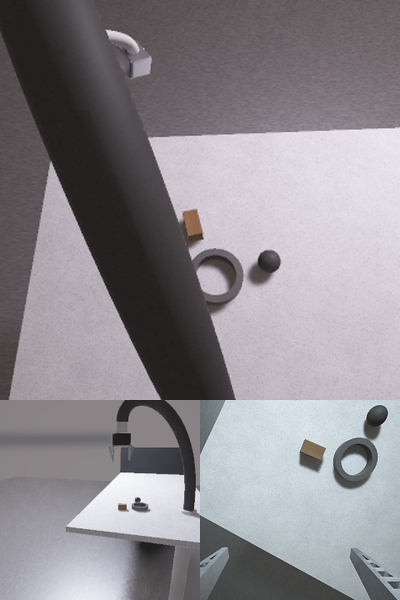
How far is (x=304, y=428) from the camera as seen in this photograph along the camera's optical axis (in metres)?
0.369

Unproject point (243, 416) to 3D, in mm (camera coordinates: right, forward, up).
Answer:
(-137, 352, 200)

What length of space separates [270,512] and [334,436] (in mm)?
260

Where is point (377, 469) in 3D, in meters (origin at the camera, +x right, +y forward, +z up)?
(0.205, 0.407, 0.079)

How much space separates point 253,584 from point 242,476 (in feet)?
4.650

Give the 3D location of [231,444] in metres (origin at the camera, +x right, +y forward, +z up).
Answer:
(-0.174, 0.364, 0.139)

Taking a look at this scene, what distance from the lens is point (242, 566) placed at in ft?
4.491

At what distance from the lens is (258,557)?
1.356 m

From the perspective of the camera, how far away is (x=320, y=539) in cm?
44.5

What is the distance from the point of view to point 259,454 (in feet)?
1.230

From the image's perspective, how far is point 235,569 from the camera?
137.2 cm

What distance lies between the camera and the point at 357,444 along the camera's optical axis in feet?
1.244

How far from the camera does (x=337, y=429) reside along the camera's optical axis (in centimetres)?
37.5

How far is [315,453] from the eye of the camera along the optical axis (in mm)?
354
